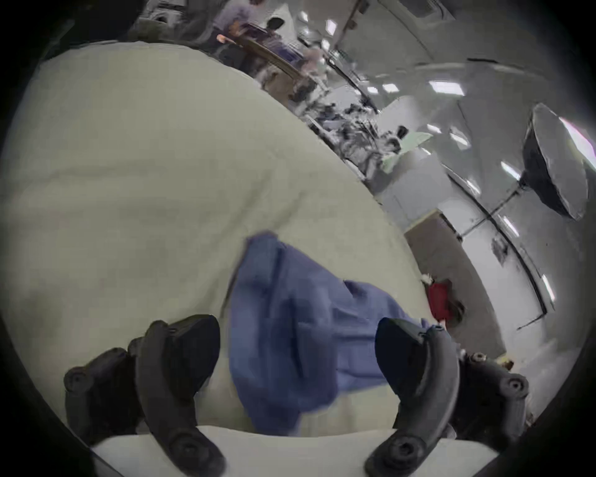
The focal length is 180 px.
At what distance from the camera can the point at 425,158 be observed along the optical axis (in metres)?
2.480

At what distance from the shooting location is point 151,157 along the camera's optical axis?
104mm

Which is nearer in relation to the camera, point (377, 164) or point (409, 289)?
point (409, 289)

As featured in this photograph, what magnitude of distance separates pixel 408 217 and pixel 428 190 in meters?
0.708

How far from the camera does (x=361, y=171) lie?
9.331 ft

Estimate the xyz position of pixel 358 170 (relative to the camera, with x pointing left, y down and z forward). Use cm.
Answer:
(-101.9, -115.7, 274.9)

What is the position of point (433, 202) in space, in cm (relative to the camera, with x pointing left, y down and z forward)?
(-271.6, -74.6, 283.3)

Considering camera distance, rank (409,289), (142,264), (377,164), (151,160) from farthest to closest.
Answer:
1. (377,164)
2. (409,289)
3. (151,160)
4. (142,264)

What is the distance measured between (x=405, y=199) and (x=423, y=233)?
2298mm

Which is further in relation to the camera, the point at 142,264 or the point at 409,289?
the point at 409,289

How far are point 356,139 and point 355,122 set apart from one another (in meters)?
0.394

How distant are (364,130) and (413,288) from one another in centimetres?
352.9

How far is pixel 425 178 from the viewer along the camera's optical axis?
8.580 feet

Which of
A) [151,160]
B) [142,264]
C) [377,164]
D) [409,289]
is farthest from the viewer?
[377,164]

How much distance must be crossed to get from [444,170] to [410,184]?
80.2cm

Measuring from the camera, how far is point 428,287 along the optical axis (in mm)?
827

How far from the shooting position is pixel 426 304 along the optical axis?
25.12 inches

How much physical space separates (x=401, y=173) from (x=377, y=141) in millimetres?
815

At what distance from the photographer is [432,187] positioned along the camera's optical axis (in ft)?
8.723

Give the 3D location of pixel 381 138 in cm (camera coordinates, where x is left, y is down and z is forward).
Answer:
(-132.5, -161.6, 235.1)

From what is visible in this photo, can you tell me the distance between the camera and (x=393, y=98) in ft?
15.694

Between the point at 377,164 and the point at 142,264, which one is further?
the point at 377,164

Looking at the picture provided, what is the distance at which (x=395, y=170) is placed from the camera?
3081 millimetres
